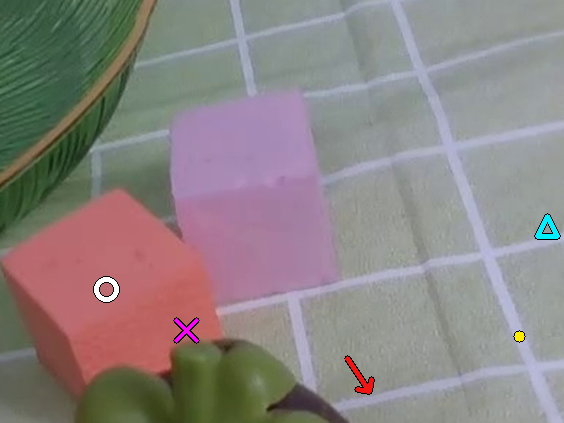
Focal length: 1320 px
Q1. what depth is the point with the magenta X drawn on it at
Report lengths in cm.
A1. Relative to the camera, the point with the magenta X drawn on it sits at a depth of 30.0 cm.

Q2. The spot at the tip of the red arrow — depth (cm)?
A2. The spot at the tip of the red arrow is at a depth of 30.1 cm.

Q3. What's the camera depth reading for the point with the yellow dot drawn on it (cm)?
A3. The estimated depth of the point with the yellow dot drawn on it from the camera is 30.6 cm.

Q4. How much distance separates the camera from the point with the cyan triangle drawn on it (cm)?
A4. The camera sees the point with the cyan triangle drawn on it at a depth of 33.3 cm.

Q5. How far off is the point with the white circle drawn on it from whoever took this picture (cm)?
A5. The range from the camera to the point with the white circle drawn on it is 29.0 cm.

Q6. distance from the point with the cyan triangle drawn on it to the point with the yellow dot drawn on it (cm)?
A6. The straight-line distance between the point with the cyan triangle drawn on it and the point with the yellow dot drawn on it is 3.8 cm.

